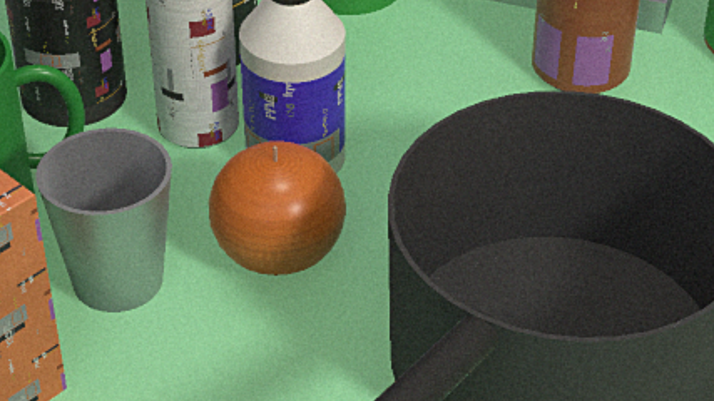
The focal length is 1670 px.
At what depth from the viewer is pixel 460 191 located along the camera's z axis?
98.5 cm

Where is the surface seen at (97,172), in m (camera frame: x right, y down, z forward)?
(-0.151, -0.016, 0.991)

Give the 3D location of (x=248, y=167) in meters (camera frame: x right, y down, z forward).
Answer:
(-0.063, -0.019, 0.974)

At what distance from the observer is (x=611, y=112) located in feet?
3.154

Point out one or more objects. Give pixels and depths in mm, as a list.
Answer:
- cup (117,239): 941 mm

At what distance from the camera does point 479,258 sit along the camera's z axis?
1.017 meters

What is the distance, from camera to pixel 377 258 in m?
1.023

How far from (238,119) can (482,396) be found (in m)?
0.323

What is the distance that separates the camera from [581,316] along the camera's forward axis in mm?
980

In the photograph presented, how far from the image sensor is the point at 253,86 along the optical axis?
3.376 feet

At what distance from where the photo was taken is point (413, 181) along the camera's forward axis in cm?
93.7

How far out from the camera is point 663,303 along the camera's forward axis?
3.241 feet
